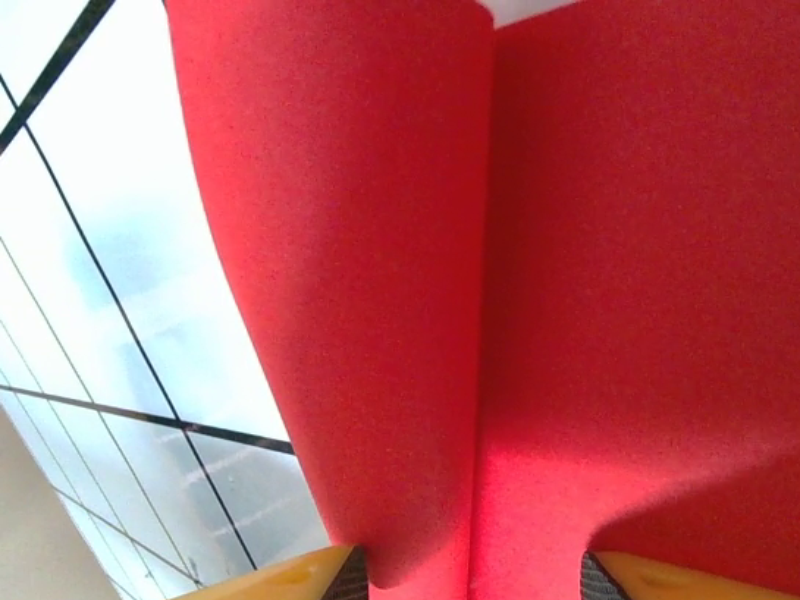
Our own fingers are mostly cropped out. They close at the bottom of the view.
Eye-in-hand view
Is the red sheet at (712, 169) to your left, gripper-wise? No.
